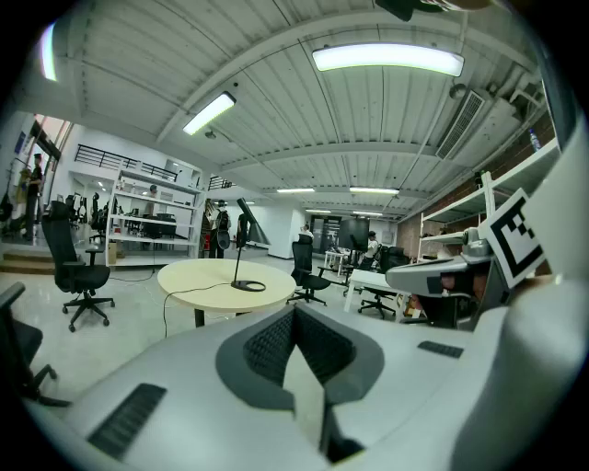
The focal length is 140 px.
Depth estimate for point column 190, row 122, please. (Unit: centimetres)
It's 143.7 centimetres away.
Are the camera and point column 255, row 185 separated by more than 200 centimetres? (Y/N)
Y.
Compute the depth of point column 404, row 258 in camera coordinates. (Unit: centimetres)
Roughly 204.3 centimetres from the viewpoint.
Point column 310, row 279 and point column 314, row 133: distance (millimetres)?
Around 2571 millimetres, point to point.
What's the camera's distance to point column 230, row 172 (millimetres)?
4096 millimetres from the camera.
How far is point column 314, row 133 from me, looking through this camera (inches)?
That's 85.1 inches.
